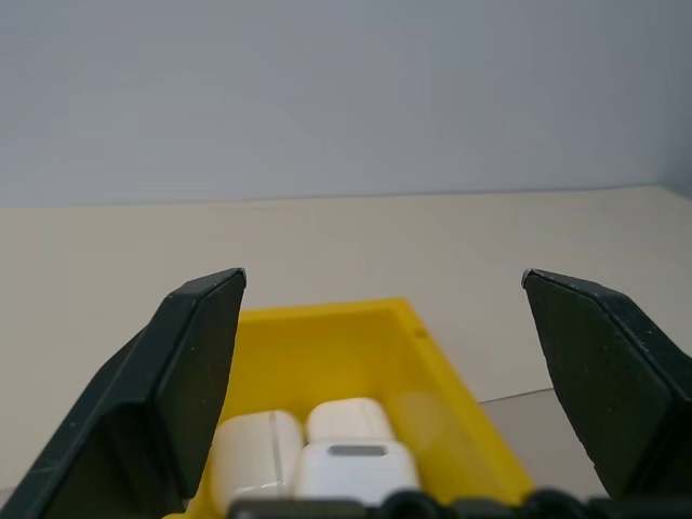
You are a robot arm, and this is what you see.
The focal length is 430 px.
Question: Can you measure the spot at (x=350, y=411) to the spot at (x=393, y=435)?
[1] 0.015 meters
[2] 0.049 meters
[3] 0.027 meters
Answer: [3]

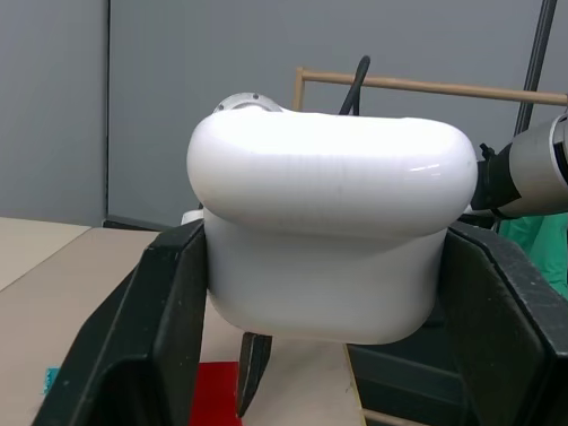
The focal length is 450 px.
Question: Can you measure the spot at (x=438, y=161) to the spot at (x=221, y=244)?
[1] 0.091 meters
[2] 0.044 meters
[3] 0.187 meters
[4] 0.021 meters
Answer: [2]

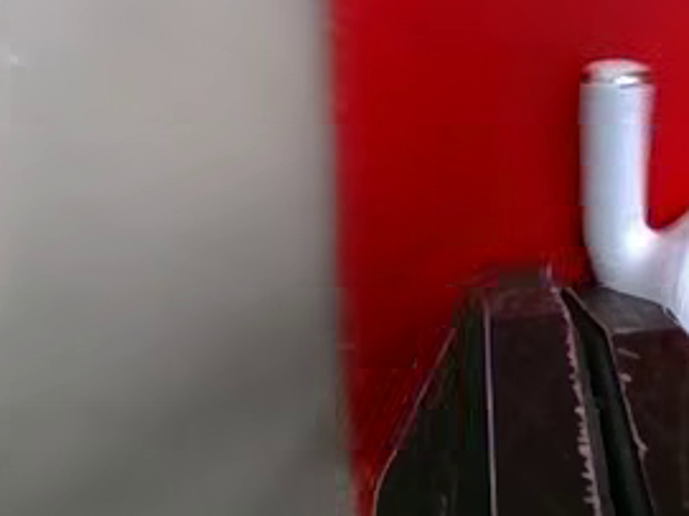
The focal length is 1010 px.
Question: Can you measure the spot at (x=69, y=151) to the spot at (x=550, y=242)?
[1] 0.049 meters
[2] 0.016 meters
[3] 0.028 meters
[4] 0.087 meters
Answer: [1]

